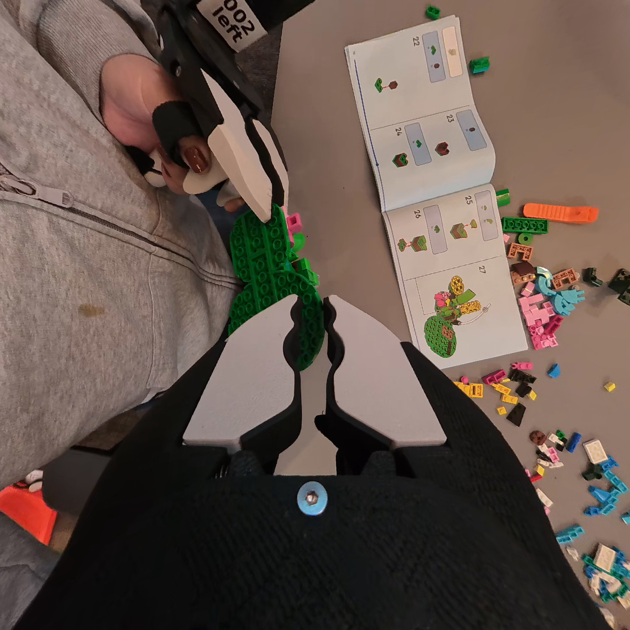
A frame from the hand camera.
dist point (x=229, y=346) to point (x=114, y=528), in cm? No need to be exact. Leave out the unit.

5

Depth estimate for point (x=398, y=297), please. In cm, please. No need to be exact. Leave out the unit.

31

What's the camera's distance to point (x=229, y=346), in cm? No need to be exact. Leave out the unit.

9

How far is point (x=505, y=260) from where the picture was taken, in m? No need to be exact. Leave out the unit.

0.30

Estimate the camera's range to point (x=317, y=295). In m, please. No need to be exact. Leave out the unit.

0.15

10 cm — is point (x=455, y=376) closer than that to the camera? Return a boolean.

False

